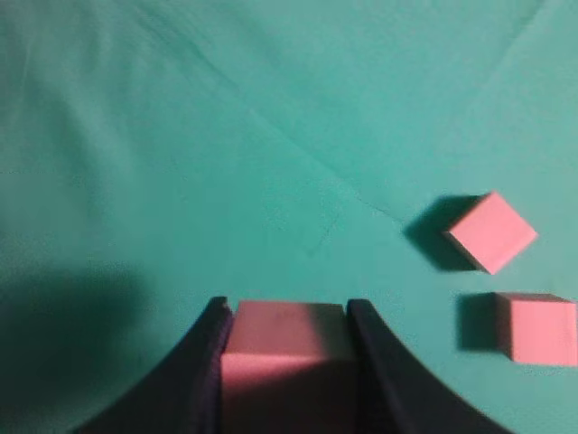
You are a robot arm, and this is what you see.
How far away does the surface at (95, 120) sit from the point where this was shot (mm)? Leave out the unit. 293
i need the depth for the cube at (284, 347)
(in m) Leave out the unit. 0.100
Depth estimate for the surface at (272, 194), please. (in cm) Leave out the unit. 26.9
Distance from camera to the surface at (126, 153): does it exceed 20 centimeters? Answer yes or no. yes
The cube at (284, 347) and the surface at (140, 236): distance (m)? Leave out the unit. 0.203
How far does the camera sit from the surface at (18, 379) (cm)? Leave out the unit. 29.2
